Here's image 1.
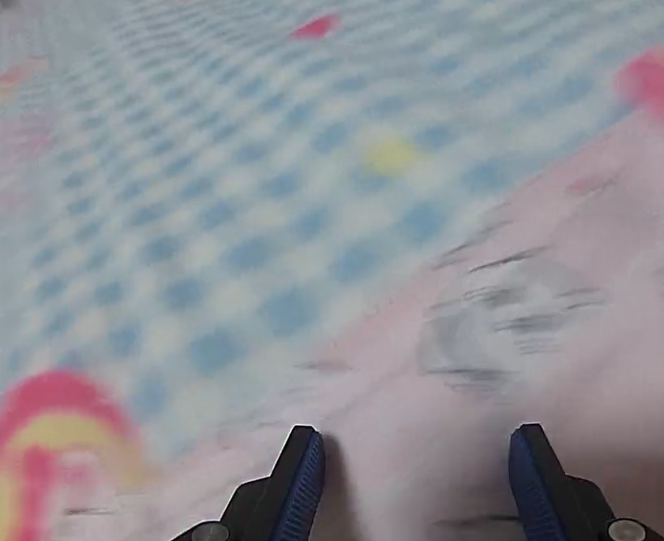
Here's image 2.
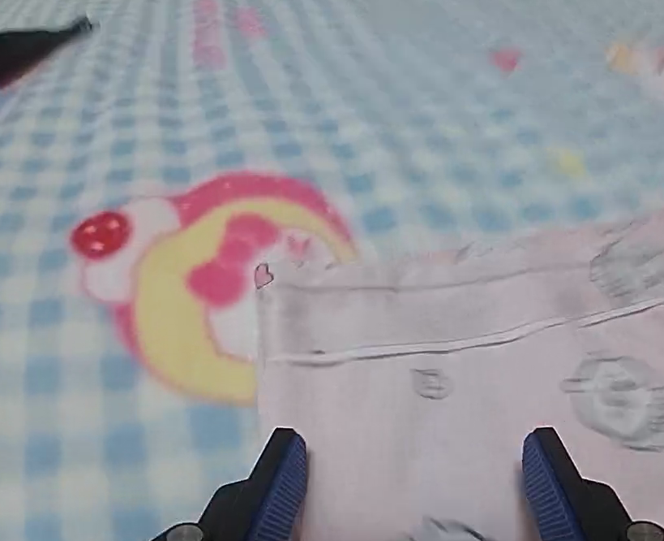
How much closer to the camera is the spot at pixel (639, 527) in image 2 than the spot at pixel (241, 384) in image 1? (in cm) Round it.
8cm

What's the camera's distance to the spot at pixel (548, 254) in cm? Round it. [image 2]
20cm

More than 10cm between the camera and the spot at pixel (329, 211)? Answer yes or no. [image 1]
yes

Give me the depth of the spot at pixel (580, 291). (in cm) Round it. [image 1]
12cm

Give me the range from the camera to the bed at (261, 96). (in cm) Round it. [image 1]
26cm

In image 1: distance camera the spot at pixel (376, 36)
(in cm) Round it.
27cm

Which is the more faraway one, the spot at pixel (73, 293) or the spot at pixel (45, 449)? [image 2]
the spot at pixel (73, 293)

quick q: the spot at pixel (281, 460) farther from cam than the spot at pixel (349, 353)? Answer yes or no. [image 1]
no

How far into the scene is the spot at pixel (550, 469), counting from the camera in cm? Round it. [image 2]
9cm

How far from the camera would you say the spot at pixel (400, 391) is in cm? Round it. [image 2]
15cm

